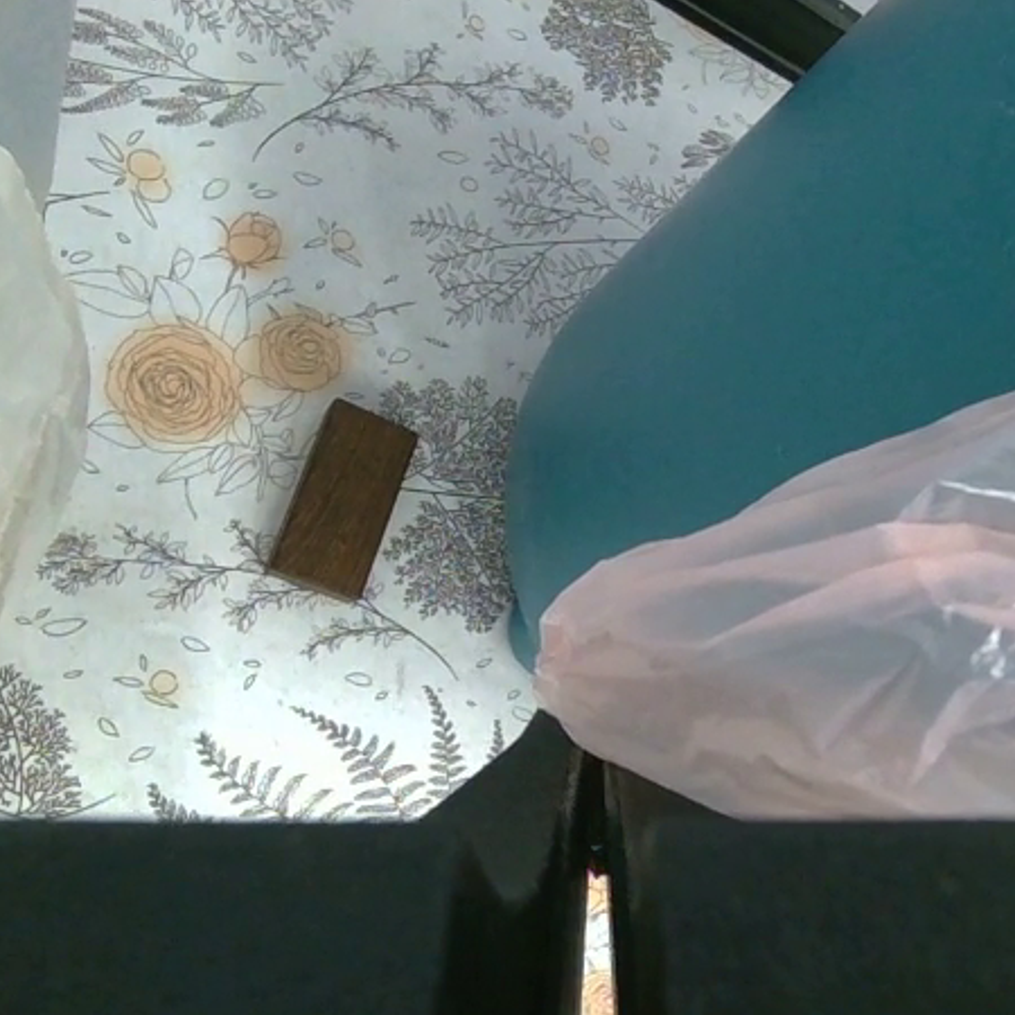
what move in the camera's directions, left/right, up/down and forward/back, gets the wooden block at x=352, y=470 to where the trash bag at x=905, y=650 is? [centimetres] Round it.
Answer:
Right by 11 cm, down by 4 cm, back by 21 cm.
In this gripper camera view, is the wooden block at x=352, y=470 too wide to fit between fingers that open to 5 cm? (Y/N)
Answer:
N.
